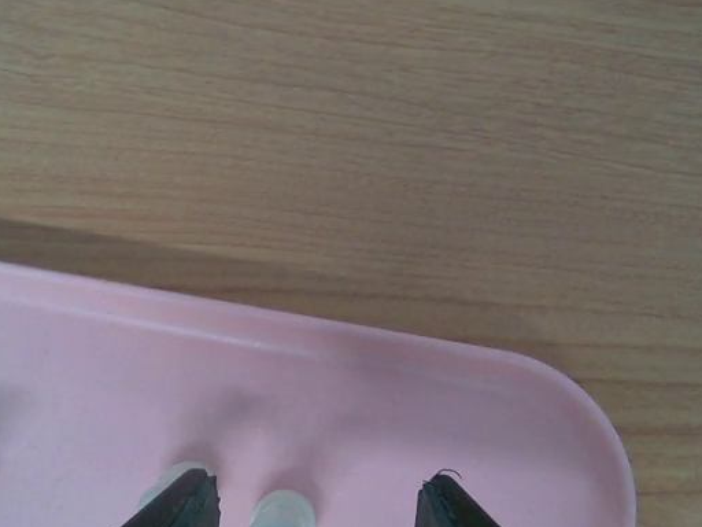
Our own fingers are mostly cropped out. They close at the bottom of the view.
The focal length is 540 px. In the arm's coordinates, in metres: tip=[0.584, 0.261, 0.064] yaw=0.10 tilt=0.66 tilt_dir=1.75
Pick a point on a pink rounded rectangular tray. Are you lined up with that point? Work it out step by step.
Pink rounded rectangular tray: at (82, 383)
Going straight down, the gripper lands at: (332, 480)
Offset right in the image ≈ -0.068 m
Offset up in the image ≈ 0.024 m
Image right, in the arm's axes = (cos(yaw), sin(yaw)) = (cos(0.10), sin(0.10)) = (0.995, 0.100)
Image up, in the arm's axes = (-sin(yaw), cos(yaw)) = (-0.100, 0.995)
Move = offset right * image right + offset up * image up = -0.068 * (0.995, 0.100) + 0.024 * (-0.100, 0.995) = (-0.070, 0.017) m
Goal = tip + move = (0.584, 0.261) + (-0.070, 0.017) = (0.514, 0.278) m
Distance to move = sqrt((-0.070)^2 + 0.017^2) = 0.072 m
Lined up (within 0.02 m)? 0.072 >= 0.02, so no
